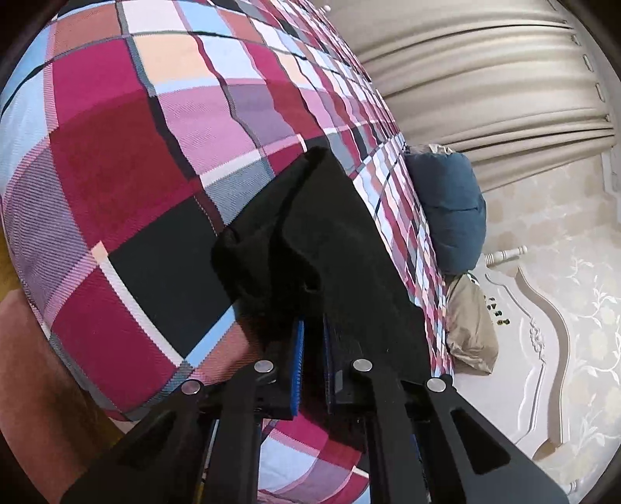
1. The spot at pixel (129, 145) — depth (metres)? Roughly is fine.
0.08 m from the camera.
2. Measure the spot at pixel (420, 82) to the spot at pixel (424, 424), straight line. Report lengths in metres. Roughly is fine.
They're about 1.67 m apart.
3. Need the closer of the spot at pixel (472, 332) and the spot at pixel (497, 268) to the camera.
The spot at pixel (472, 332) is in front.
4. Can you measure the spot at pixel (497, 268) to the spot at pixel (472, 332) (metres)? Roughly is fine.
It comes to 0.86 m.
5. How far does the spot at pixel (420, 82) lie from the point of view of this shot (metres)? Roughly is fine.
It's about 1.07 m away.
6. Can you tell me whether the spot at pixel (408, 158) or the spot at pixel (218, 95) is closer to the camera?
The spot at pixel (218, 95) is closest.
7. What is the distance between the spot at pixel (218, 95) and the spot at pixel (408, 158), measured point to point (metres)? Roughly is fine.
Just about 0.84 m.
